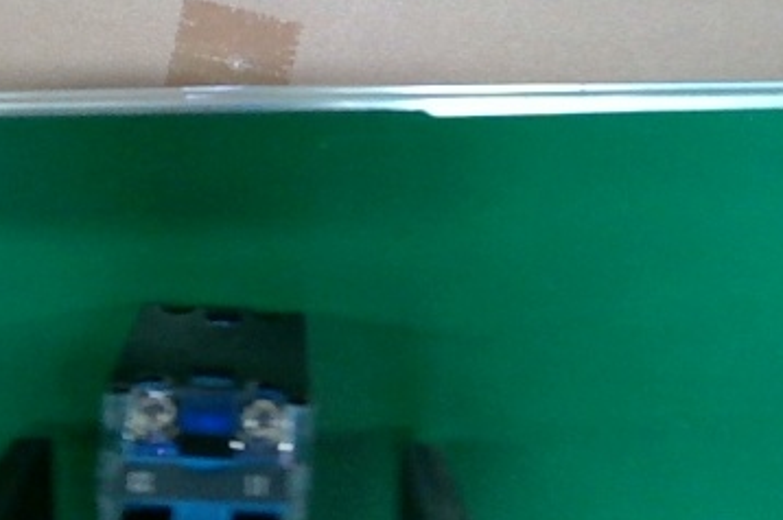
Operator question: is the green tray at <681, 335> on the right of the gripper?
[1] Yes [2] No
[1]
